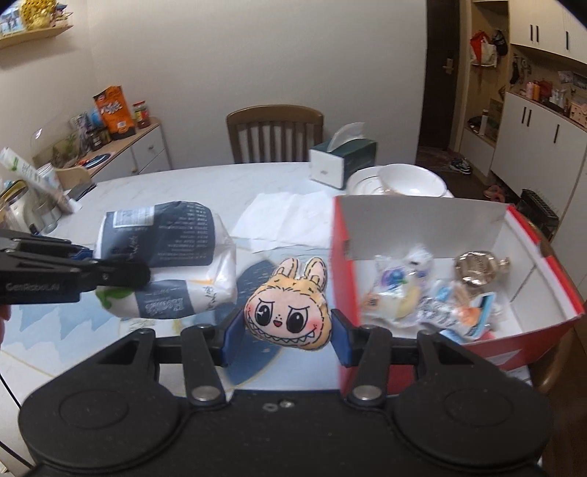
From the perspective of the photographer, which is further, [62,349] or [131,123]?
[131,123]

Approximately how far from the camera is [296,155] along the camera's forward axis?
4.150ft

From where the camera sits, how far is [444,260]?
15.04 inches

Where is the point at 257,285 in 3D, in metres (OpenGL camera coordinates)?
(-0.043, -0.048, -0.373)

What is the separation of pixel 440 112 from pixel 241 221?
3.01 meters

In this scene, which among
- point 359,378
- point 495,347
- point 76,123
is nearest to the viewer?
point 359,378

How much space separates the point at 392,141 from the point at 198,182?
1.02 m

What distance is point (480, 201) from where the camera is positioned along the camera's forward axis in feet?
1.03

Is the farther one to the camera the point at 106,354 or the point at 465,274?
the point at 465,274

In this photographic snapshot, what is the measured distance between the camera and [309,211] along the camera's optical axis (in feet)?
1.62

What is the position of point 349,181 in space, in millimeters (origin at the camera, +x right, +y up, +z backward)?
(109, 123, -470)

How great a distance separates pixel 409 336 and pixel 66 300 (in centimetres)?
32.6

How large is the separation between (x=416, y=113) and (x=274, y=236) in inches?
44.38

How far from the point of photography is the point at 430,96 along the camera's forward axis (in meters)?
2.31

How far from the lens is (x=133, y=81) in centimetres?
101.7

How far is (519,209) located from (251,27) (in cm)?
220.3

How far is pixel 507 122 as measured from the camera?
1.58 m

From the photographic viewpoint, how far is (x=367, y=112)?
1.14 metres

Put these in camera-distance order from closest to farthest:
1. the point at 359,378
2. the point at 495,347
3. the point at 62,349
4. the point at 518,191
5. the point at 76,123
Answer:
the point at 359,378, the point at 495,347, the point at 62,349, the point at 76,123, the point at 518,191

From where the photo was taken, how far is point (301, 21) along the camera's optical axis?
0.86m

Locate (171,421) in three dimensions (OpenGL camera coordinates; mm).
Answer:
(-24, -35, -44)

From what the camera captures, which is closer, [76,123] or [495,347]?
[495,347]

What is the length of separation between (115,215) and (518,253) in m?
0.48
